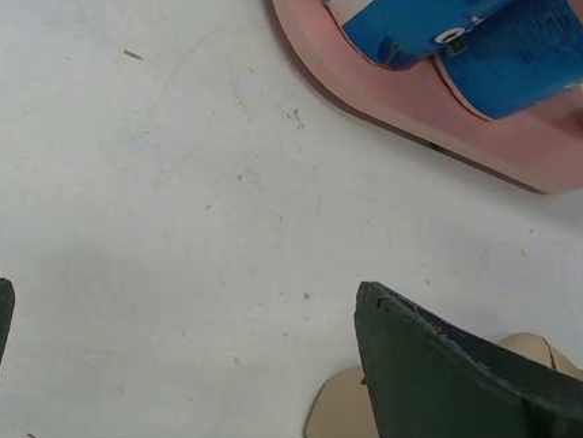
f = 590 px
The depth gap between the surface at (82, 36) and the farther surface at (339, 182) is 3.9 inches.
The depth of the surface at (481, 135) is 20.1 inches.
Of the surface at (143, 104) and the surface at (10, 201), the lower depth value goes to the surface at (10, 201).
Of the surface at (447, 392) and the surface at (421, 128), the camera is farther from the surface at (421, 128).
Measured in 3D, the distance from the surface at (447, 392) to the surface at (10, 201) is 9.7 inches.
